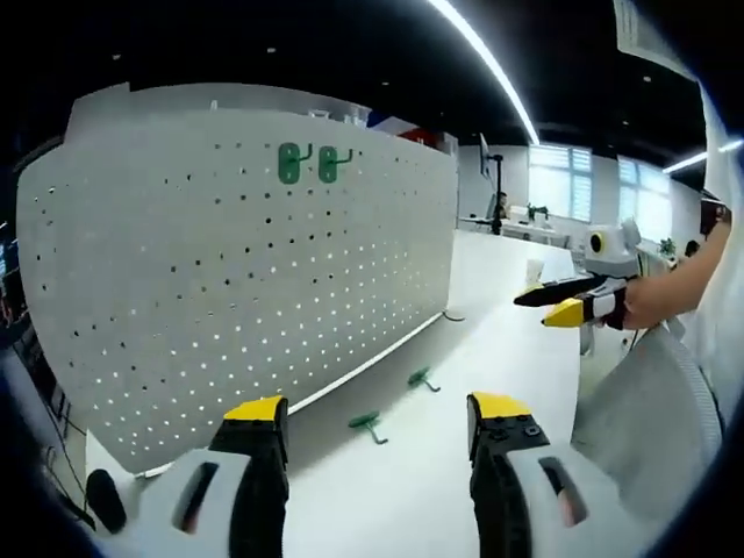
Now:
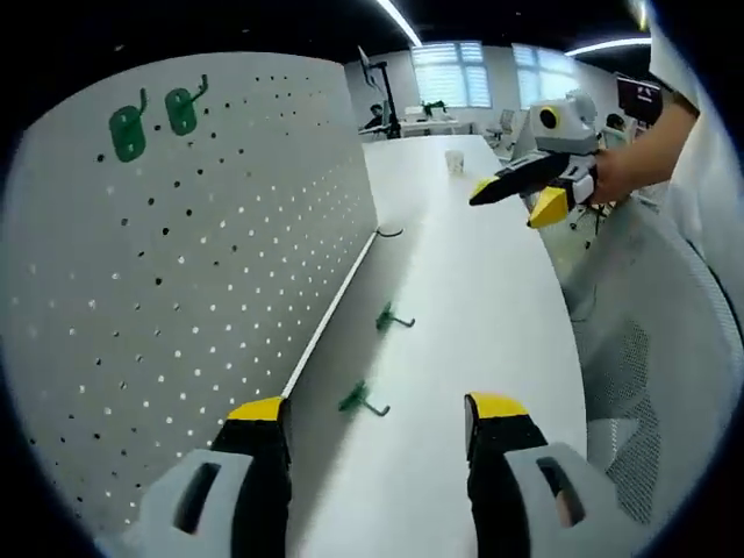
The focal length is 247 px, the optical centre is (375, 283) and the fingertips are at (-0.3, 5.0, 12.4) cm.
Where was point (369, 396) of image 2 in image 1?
[377, 426]
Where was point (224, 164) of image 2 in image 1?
[346, 215]
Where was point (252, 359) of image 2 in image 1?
[288, 366]
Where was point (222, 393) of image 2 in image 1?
[253, 375]
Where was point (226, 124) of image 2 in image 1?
[356, 186]
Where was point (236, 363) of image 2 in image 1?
[275, 361]
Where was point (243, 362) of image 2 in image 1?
[280, 364]
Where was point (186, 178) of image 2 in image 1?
[318, 213]
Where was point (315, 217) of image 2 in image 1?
[396, 280]
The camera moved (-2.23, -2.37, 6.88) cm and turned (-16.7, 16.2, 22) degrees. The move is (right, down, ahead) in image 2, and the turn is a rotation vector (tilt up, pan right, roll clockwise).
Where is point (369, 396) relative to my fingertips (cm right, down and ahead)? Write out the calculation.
Same point in image 1: (377, 426)
Lens distortion: too large to triangulate
Depth by eye: about 25.3 cm
Right of the camera: about -0.6 cm
Down from the camera: about 12.5 cm
Offset = (right, down, depth) - fingertips = (-0.6, 12.5, 25.3) - (-0.3, 5.0, 12.4) = (-0.3, 7.5, 12.9) cm
Between the fingers? no
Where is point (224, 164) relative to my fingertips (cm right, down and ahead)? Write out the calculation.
Same point in image 1: (346, 215)
Lens distortion: too large to triangulate
Depth by eye: about 16.8 cm
Right of the camera: about -13.2 cm
Down from the camera: about -10.5 cm
Offset = (right, down, depth) - fingertips = (-13.2, -10.5, 16.8) - (-0.3, 5.0, 12.4) = (-12.9, -15.5, 4.4) cm
Between the fingers? no
